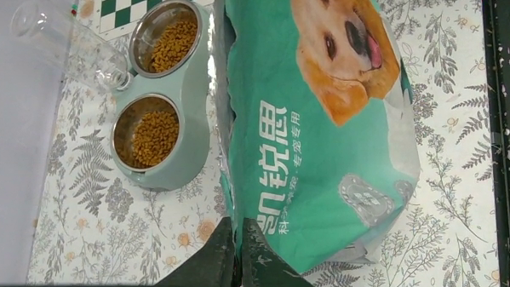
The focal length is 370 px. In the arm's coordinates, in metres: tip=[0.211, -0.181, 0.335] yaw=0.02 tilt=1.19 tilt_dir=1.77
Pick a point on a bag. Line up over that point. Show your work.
Bag: at (323, 168)
Going straight down, the gripper lands at: (355, 264)
Offset right in the image ≈ 0.024 m, ignoring height (the point only appears left of the landing spot because of the viewpoint)
Offset up in the image ≈ 0.038 m
Image right, in the arm's axes = (cos(yaw), sin(yaw)) = (cos(0.02), sin(0.02)) = (1.000, 0.020)
Image up, in the arm's axes = (-sin(yaw), cos(yaw)) = (-0.020, 1.000)
Move = offset right × image right + offset up × image up = 0.024 × (1.000, 0.020) + 0.038 × (-0.020, 1.000) = (0.023, 0.038) m
Goal = tip + move = (0.211, -0.181) + (0.023, 0.038) = (0.234, -0.143) m
Length of the move = √(0.023² + 0.038²) = 0.044 m
Lined up already (within 0.02 m)? 0.044 ≥ 0.02, so no
